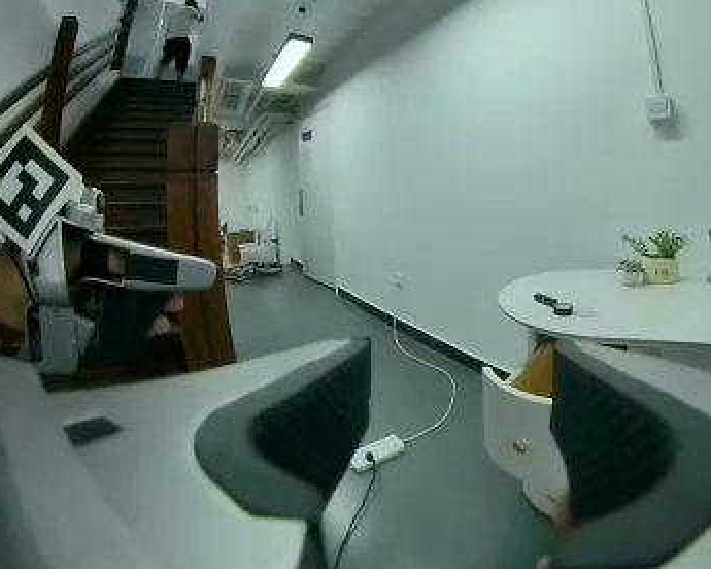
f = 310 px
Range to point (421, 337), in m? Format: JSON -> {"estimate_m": 2.258}
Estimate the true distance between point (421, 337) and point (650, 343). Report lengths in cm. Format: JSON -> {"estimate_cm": 181.7}
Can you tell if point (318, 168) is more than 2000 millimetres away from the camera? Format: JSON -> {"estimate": true}
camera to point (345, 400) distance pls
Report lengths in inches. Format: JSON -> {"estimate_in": 3.7}
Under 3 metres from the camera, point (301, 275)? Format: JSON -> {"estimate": false}
